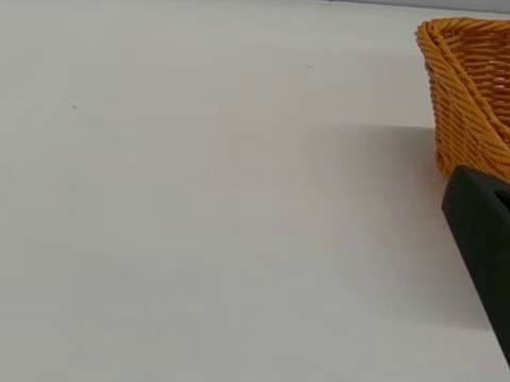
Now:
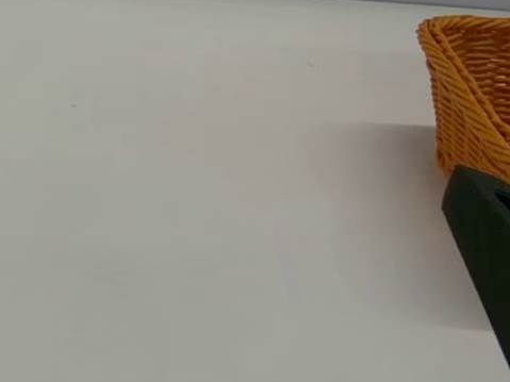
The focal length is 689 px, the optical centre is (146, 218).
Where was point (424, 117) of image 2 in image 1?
[423, 119]
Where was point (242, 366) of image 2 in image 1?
[241, 366]
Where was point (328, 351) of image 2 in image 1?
[327, 351]
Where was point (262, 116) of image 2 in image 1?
[261, 118]
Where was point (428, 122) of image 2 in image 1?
[427, 124]
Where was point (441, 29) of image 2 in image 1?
[440, 31]
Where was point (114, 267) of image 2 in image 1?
[114, 268]
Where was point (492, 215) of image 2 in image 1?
on the gripper
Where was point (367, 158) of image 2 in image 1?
[366, 159]
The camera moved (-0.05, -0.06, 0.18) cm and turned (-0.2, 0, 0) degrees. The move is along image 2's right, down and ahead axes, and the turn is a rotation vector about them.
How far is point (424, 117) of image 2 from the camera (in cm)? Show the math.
Match in image 1: (423, 119)
Lens distortion: small
Without the rotation = (423, 119) rotated by (0.2, 0, 0) degrees = (423, 117)
Parallax in x = 423 - 424 = -1 px, too small to triangulate
Depth by eye ~ 54.3 cm
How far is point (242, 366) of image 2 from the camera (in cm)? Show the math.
Match in image 1: (241, 366)
Lens distortion: small
Without the rotation = (241, 366) rotated by (0.2, 0, 0) degrees = (241, 363)
Parallax in y = 363 - 366 = -3 px, too small to triangulate
Depth by eye ~ 34.3 cm
